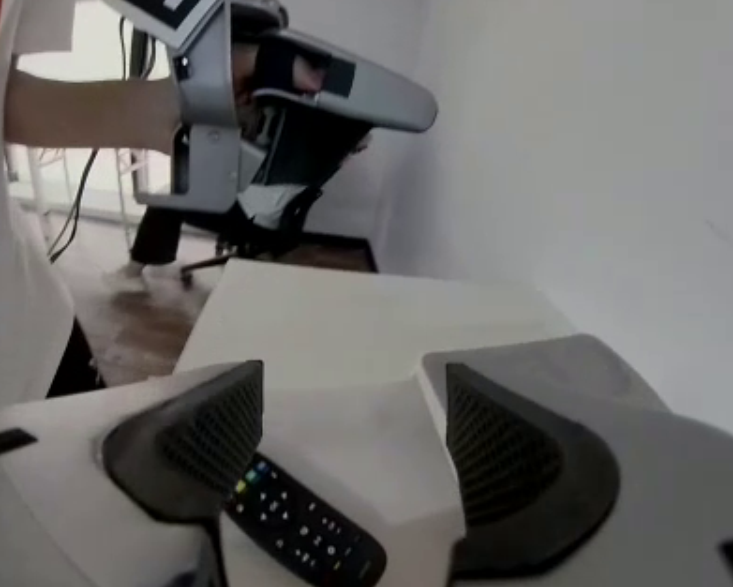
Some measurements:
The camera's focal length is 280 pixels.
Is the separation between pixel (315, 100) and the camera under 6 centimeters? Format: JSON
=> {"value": false}
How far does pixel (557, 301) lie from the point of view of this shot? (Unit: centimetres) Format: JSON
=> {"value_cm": 53.0}
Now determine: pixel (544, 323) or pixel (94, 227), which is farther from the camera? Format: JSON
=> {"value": "pixel (94, 227)"}
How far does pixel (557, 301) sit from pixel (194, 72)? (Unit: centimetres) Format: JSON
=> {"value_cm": 65.3}
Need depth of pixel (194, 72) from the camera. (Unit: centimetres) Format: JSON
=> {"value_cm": 8.7}
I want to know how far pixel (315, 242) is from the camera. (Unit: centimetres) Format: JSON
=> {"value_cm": 196.0}
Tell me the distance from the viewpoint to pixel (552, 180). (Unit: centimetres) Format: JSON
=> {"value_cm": 52.0}
